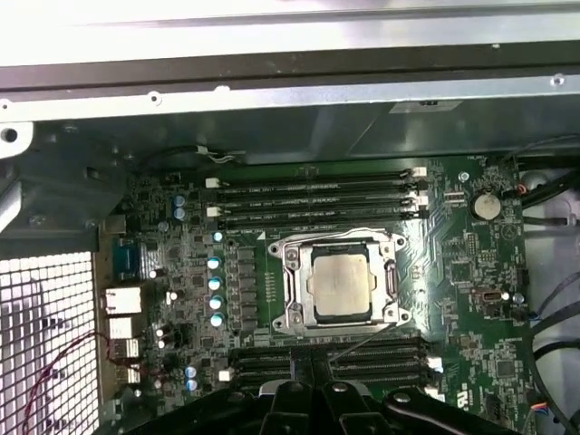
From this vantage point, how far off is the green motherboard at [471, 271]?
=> Roughly 27.0 cm
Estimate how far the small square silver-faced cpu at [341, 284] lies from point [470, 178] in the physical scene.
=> Roughly 12.8 cm
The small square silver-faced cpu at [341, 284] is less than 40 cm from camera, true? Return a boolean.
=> True
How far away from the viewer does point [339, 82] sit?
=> Roughly 12.0 cm
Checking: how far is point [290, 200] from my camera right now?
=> Roughly 26.7 cm
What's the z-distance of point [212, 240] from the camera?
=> Roughly 26.5 cm
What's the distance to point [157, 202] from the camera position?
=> Roughly 26.7 cm
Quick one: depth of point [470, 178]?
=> Roughly 27.2 cm
